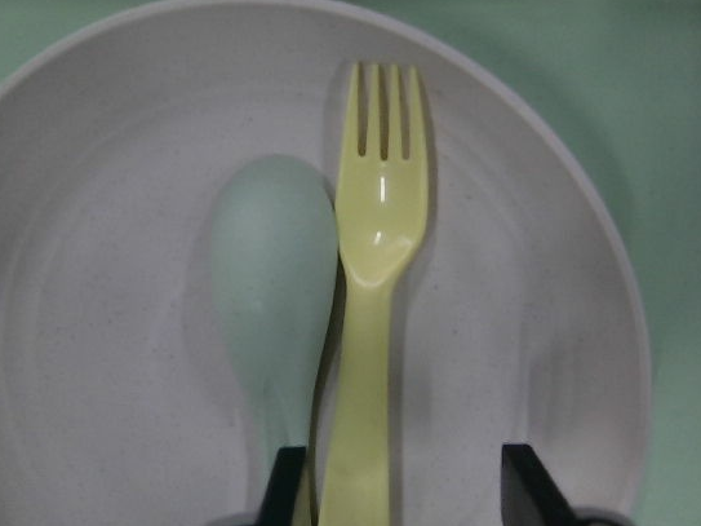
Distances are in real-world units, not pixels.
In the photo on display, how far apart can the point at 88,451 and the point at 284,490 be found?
0.090 m

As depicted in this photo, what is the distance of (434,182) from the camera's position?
16.4 centimetres

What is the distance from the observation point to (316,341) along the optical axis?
16.9cm

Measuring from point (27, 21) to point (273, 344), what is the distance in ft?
0.385

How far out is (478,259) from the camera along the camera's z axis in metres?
0.168

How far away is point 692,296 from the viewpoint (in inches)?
6.61

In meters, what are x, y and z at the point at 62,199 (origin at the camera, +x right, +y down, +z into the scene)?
(-0.082, -0.018, 0.171)

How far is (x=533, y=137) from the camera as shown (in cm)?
14.1

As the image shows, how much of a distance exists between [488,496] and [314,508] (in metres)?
0.052

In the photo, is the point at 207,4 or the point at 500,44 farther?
the point at 500,44

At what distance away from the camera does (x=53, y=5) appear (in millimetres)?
173

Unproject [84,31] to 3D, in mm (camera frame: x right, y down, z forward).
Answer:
(-63, -55, 143)

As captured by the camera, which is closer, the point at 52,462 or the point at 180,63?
the point at 180,63

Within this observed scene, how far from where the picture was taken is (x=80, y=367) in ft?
0.607

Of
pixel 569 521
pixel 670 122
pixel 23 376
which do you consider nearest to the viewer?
pixel 569 521

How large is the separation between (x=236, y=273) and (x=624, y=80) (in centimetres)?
12.0

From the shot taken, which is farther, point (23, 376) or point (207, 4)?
point (23, 376)

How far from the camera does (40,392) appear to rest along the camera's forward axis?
7.39 inches

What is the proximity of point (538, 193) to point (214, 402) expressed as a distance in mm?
112

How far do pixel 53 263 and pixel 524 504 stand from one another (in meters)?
0.144

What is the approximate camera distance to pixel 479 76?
13.9 cm

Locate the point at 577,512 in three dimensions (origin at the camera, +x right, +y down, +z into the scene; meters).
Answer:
(0.047, 0.051, 0.122)

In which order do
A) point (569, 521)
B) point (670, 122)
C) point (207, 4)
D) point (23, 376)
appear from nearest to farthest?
point (569, 521)
point (207, 4)
point (670, 122)
point (23, 376)
